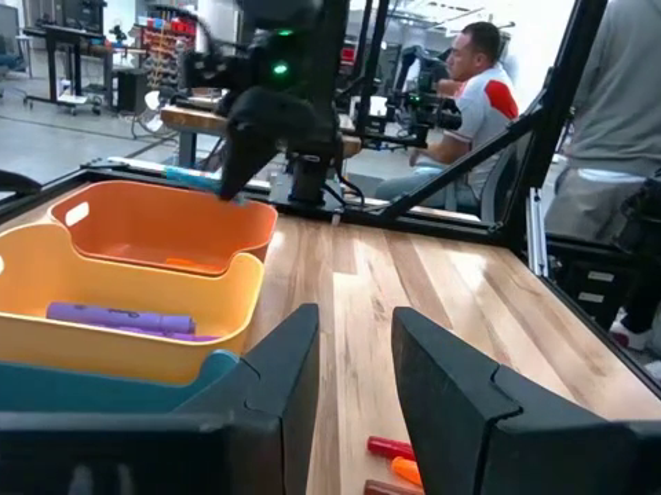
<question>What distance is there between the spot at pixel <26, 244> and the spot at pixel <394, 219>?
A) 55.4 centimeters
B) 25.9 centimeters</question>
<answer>A)</answer>
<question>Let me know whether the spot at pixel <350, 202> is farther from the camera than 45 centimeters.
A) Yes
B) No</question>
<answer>A)</answer>
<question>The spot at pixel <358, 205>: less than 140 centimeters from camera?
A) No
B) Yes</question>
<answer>B)</answer>
